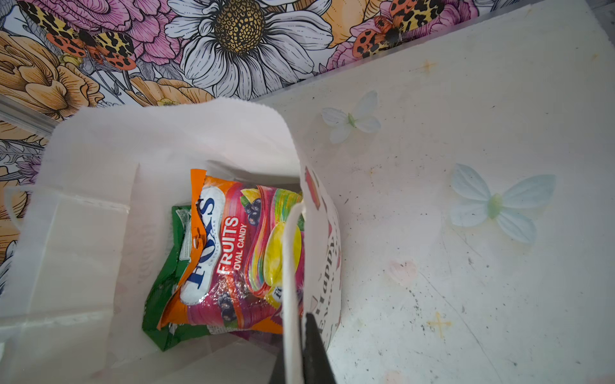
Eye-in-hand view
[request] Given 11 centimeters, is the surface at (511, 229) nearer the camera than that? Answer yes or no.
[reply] No
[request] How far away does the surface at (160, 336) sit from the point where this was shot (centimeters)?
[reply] Roughly 19.2 centimeters
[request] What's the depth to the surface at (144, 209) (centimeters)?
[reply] Roughly 19.7 centimeters
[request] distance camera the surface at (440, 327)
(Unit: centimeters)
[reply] Roughly 25.9 centimeters
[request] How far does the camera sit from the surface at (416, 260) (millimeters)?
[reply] Roughly 288 millimeters
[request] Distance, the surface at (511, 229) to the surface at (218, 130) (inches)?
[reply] Roughly 13.4 inches
